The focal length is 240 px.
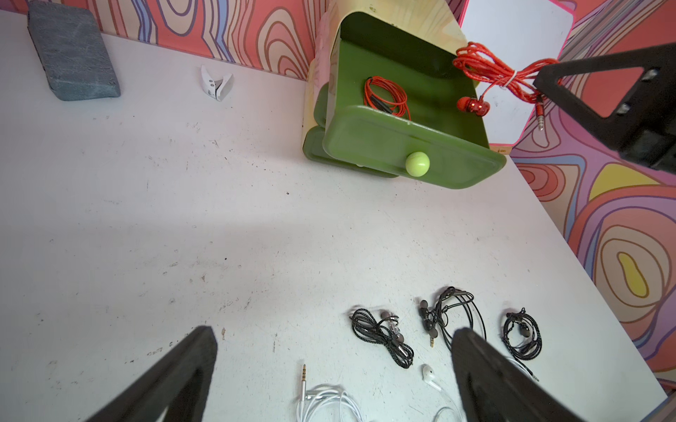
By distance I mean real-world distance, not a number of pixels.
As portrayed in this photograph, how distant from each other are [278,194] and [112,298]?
21.2 centimetres

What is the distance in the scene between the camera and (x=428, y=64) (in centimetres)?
35.3

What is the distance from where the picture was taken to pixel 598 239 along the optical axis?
1.943 ft

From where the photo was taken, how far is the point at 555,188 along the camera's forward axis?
26.60 inches

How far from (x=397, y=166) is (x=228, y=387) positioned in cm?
27.3

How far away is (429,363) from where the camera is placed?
0.319 m

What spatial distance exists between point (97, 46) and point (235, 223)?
1.065 ft

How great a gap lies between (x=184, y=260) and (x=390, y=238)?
296 millimetres

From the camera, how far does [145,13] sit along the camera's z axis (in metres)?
0.413

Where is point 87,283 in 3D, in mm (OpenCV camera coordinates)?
(-251, 71, 234)

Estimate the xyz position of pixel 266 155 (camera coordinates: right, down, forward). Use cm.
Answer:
(-12.1, -8.0, 39.2)

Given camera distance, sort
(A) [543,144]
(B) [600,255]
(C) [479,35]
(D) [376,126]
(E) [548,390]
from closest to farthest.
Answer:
(D) [376,126]
(E) [548,390]
(C) [479,35]
(B) [600,255]
(A) [543,144]

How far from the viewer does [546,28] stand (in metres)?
0.497

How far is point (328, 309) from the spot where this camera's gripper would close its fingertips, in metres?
0.224

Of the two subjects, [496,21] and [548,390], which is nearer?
[548,390]

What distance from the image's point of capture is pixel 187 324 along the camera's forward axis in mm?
246

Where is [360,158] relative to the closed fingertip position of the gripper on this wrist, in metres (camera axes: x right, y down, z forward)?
(0.022, -0.098, 0.154)

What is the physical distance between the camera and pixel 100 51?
1.128 ft

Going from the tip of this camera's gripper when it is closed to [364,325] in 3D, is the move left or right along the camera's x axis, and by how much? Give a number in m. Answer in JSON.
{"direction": "right", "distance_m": 0.033}

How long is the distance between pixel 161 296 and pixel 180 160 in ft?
0.581

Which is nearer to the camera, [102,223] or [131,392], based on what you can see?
[131,392]

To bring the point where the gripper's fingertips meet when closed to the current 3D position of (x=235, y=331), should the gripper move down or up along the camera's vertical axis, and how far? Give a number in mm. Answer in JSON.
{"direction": "down", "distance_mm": 78}

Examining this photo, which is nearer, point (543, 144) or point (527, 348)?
point (527, 348)

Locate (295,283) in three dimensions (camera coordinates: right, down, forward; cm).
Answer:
(-5.7, 9.3, 30.7)

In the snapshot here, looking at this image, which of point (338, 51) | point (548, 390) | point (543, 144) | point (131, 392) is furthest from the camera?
point (543, 144)

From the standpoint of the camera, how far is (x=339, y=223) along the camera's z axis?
1.240 feet

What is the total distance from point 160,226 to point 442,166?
13.13 inches
